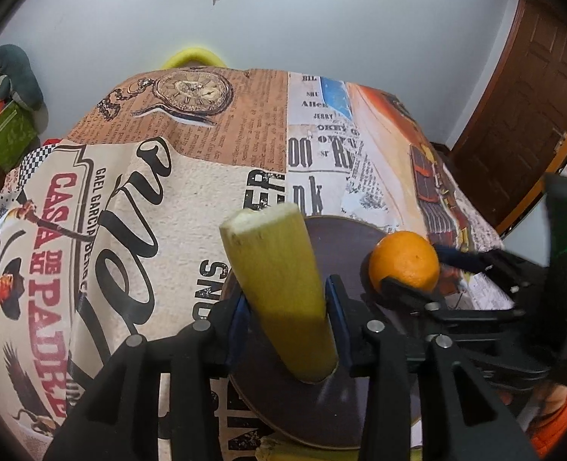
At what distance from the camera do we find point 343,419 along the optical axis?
4.46 inches

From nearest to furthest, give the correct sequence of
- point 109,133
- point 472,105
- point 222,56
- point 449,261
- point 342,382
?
1. point 342,382
2. point 449,261
3. point 109,133
4. point 222,56
5. point 472,105

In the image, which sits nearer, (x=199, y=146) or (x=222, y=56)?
(x=199, y=146)

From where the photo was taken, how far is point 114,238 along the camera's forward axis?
5.86 inches

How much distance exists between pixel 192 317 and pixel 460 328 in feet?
0.558

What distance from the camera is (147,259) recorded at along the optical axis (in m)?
0.167

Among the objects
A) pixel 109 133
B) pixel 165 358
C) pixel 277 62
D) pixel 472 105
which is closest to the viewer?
pixel 165 358

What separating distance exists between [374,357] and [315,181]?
0.220 metres

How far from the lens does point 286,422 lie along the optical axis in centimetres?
10.2

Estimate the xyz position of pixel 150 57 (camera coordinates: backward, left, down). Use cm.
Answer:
(-71.0, 61.8, -77.7)

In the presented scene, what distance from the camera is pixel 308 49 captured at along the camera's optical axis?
896mm

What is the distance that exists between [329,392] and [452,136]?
2323 mm

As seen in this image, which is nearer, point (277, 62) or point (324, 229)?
point (324, 229)

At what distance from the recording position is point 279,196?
0.241 m

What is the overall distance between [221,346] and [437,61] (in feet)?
5.962

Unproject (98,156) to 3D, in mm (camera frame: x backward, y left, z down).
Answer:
(-201, 220, -85)

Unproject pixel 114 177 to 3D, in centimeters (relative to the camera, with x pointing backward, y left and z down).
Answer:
(-19.4, 17.8, -5.4)

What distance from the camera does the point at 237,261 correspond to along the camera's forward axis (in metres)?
0.090

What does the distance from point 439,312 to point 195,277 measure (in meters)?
0.170

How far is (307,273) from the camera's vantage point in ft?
0.317

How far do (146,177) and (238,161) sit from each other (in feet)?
0.354

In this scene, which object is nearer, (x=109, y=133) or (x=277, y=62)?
(x=109, y=133)

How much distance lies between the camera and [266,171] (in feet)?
0.850
